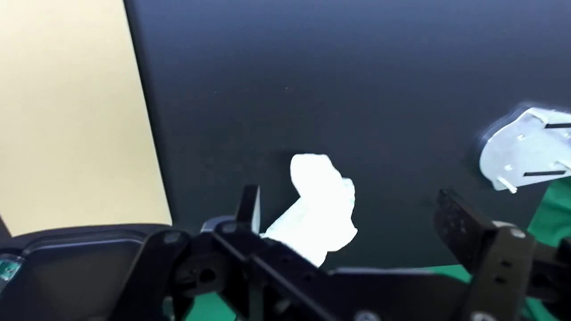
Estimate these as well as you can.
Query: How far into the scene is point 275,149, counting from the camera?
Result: Around 0.615 m.
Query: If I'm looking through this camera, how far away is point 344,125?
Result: Around 0.606 m.
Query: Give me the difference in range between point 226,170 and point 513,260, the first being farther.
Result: Around 0.532 m.
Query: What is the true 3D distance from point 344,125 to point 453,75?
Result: Around 0.210 m.
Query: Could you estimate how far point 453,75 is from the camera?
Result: Around 0.583 m.
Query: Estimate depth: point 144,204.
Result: Around 0.639 m.
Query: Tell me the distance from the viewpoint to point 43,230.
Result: Around 0.642 m.
